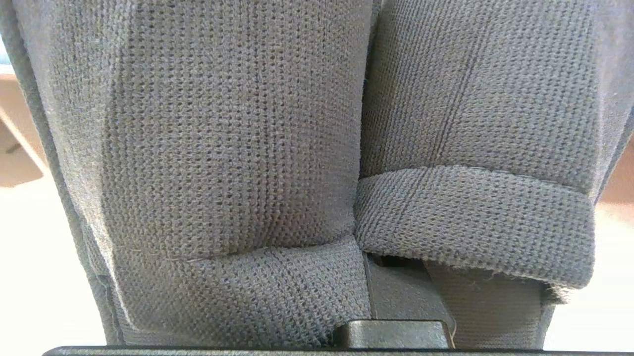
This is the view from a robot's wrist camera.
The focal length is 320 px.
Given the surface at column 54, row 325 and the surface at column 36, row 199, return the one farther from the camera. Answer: The surface at column 36, row 199.
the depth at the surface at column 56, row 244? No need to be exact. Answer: Approximately 83 cm.
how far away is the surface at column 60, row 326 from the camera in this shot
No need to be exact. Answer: Approximately 70 cm.
